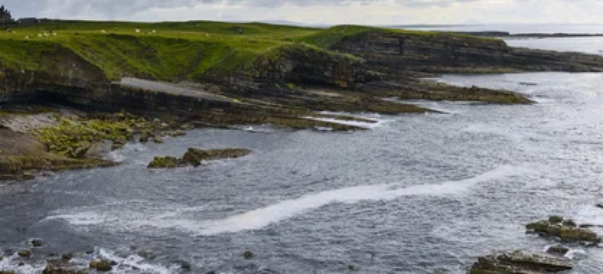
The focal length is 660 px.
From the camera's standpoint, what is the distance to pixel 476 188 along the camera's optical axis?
5780 cm

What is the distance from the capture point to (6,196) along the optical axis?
53684mm

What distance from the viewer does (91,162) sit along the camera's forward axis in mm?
64918

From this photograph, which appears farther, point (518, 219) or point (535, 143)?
point (535, 143)

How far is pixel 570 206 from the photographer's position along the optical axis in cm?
5179

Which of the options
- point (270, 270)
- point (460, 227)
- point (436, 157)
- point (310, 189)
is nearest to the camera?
point (270, 270)

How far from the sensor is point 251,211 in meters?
51.2

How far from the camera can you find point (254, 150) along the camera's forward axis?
243 ft

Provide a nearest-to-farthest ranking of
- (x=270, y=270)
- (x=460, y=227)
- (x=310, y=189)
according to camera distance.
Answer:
(x=270, y=270) → (x=460, y=227) → (x=310, y=189)

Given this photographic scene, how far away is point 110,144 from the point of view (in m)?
74.8

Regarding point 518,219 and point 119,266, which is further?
point 518,219

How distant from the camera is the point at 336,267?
1564 inches

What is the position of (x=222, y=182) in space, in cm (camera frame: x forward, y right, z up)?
(6005, -717, -415)

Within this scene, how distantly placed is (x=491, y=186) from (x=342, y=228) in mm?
17727

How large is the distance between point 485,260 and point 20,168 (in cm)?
4351

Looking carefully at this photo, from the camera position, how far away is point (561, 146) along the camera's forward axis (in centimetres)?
7630

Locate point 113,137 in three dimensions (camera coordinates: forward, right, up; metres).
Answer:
(78.00, -22.35, -0.09)

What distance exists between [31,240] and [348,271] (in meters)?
21.6

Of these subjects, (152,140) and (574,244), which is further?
(152,140)

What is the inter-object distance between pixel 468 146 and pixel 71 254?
1922 inches

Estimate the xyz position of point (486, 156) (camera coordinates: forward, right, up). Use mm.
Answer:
(71032, 19768, -2089)

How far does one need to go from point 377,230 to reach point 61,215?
2369 cm

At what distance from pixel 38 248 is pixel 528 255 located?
1210 inches
